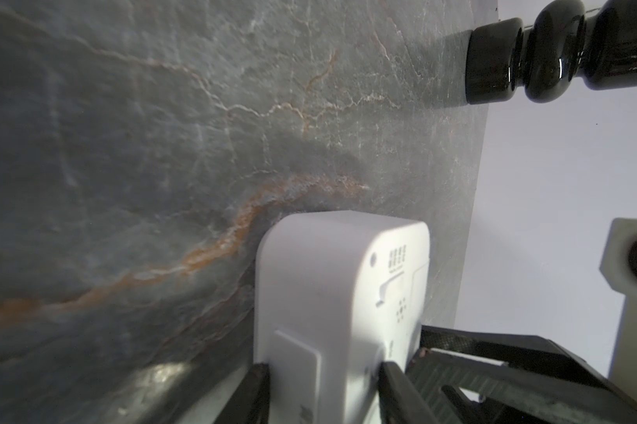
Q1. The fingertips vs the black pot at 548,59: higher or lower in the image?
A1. The fingertips are lower in the image.

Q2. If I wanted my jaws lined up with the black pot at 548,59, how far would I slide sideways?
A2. Best guess: 26.2 centimetres right.

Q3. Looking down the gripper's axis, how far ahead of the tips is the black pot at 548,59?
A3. It's 28.6 centimetres.

